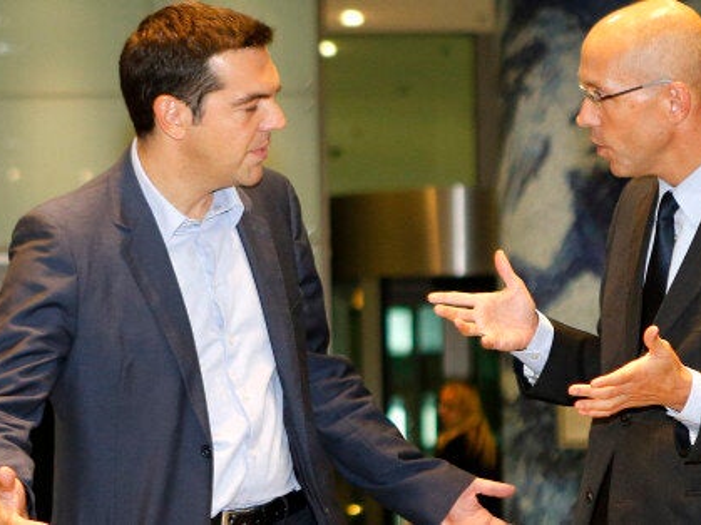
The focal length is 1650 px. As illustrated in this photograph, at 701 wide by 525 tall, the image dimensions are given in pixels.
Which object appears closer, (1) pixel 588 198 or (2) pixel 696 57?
(2) pixel 696 57

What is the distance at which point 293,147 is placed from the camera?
30.7 ft

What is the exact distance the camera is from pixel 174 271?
3311 millimetres

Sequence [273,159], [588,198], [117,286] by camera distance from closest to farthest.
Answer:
[117,286] → [588,198] → [273,159]

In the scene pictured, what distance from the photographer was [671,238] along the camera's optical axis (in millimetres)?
3563

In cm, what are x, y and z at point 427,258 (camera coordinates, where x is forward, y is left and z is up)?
(1015, -48, 3)

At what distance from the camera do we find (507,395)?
292 inches

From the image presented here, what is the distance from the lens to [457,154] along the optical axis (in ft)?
36.2

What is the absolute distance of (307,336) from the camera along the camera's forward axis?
3.57 metres

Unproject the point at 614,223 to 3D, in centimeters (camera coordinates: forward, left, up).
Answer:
(389, -63, 9)

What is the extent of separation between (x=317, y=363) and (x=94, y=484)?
60cm

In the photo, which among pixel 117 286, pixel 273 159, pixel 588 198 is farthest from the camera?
pixel 273 159

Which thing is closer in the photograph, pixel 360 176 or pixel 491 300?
pixel 491 300

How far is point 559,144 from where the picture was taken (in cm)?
702

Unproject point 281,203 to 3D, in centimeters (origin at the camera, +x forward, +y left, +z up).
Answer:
(361, 15, 13)

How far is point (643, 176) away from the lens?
3733 mm

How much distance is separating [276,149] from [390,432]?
594 cm

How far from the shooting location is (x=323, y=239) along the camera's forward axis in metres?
9.41

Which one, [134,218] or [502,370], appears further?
[502,370]

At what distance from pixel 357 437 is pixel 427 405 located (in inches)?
293

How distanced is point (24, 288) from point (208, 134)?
0.53 meters

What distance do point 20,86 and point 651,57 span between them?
6.53 m

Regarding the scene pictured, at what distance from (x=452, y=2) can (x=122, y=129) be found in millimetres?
2241
